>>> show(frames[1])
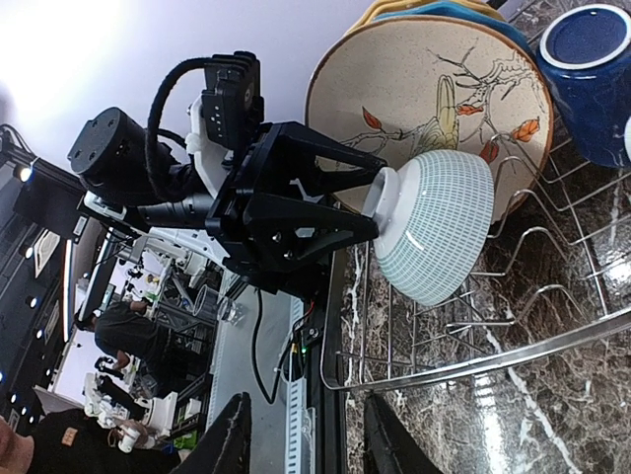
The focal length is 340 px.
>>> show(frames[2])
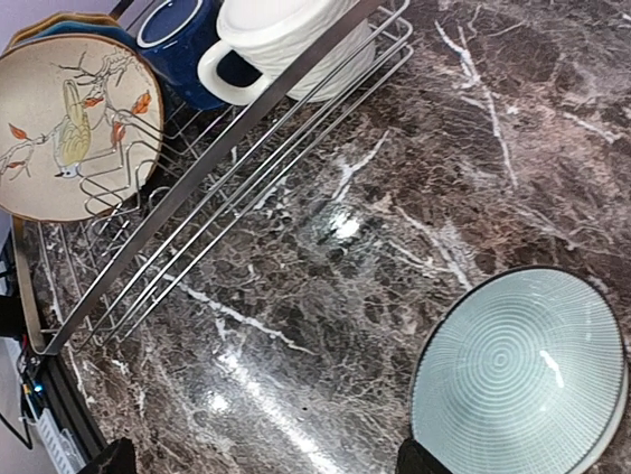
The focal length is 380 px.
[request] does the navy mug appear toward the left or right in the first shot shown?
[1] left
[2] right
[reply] [2]
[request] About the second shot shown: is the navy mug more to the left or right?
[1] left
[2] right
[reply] [1]
